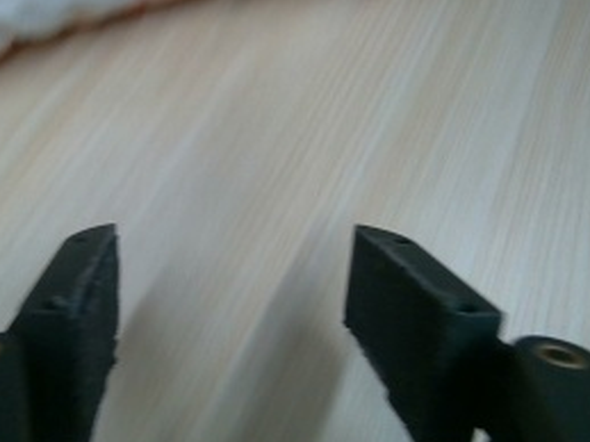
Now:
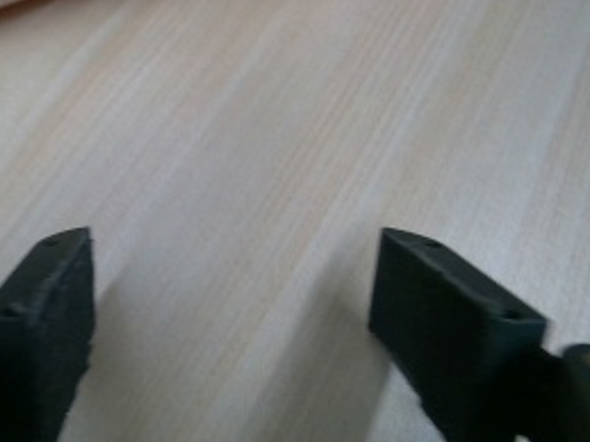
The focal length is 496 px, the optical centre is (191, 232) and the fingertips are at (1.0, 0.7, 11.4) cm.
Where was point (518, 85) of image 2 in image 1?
[475, 110]
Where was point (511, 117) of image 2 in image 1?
[471, 138]
